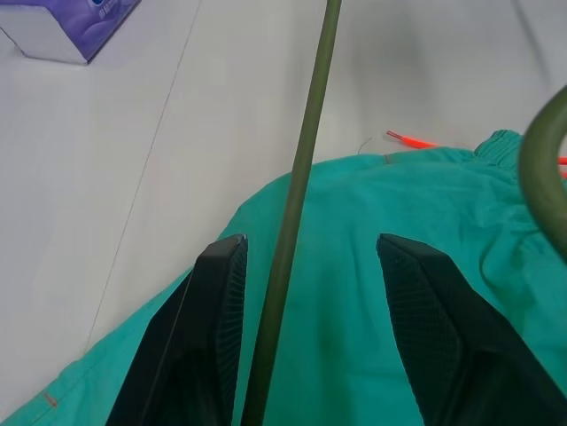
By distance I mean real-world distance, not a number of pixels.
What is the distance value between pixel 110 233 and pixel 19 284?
7.1cm

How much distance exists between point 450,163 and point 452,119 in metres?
0.07

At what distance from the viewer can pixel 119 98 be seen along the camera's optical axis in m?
0.33

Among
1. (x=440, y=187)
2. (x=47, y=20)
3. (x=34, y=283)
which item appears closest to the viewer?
(x=440, y=187)

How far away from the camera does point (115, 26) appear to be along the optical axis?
38.0 cm

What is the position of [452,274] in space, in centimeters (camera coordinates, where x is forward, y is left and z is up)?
(7.1, -3.5, -1.2)

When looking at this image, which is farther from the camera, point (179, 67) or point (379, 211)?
point (179, 67)

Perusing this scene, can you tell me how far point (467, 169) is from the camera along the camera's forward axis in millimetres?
184

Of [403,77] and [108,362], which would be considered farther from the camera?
[403,77]

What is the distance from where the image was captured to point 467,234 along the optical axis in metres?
0.17

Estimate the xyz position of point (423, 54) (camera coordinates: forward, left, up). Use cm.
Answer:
(27.6, -11.5, 13.0)

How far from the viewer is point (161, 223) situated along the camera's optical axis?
0.24 m

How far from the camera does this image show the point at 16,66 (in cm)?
38.7

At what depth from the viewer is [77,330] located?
8.52 inches

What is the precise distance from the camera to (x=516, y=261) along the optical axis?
0.16m

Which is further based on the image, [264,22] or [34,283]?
[264,22]

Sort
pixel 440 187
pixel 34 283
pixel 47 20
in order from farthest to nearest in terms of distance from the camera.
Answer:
pixel 47 20
pixel 34 283
pixel 440 187

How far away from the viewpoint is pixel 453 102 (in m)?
0.25

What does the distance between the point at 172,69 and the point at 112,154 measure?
0.11 m

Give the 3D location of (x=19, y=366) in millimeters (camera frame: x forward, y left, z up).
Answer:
(211, 161, -93)

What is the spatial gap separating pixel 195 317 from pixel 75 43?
0.39 meters

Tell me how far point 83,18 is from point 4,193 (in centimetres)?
19.1

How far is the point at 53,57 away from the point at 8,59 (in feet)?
0.23
